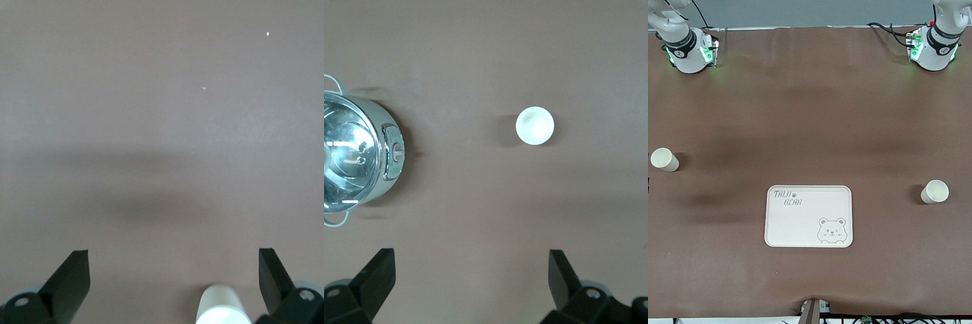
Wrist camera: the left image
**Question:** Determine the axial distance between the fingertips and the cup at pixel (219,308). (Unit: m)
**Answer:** 0.185 m.

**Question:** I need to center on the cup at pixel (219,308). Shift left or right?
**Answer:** Right.

